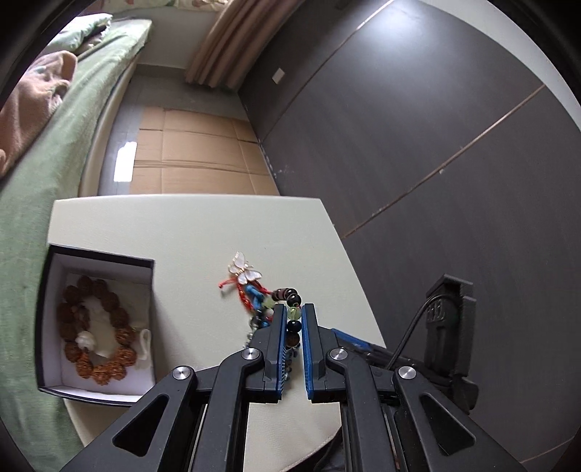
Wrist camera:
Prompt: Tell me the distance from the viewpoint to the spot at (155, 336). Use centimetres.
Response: The depth of the spot at (155, 336) is 17.2 centimetres.

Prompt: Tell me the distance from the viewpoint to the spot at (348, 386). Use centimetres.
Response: The depth of the spot at (348, 386) is 6.2 centimetres.

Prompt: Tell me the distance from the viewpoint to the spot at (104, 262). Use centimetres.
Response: The depth of the spot at (104, 262) is 13.4 centimetres.

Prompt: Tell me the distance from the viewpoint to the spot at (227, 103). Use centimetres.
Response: The depth of the spot at (227, 103) is 121.7 centimetres.

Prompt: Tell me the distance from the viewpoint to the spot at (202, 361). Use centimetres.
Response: The depth of the spot at (202, 361) is 18.8 centimetres.

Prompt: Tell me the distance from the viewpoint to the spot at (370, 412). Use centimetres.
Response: The depth of the spot at (370, 412) is 5.0 centimetres.

